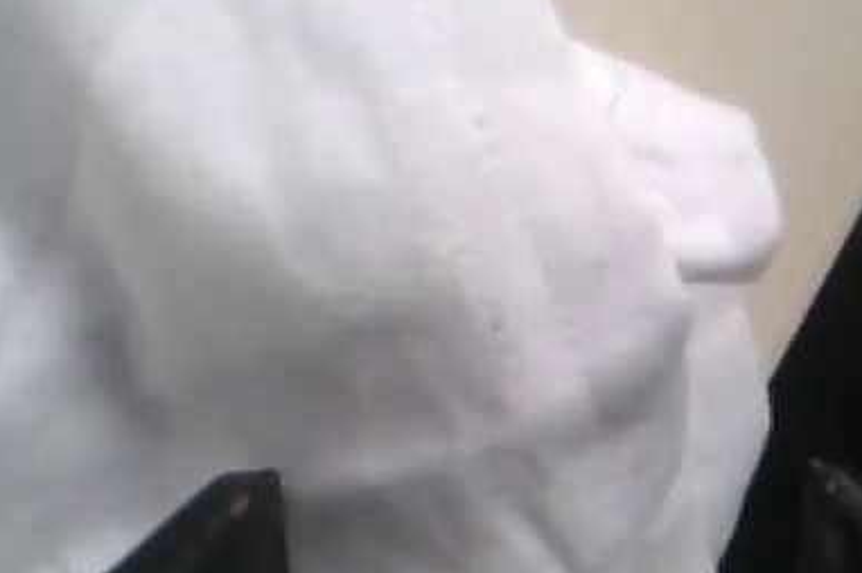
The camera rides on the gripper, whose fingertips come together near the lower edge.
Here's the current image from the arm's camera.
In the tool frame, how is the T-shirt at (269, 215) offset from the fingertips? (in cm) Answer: 3.2 cm left / 3.1 cm up / 2.0 cm forward
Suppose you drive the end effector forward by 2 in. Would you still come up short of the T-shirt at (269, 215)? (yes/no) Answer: no
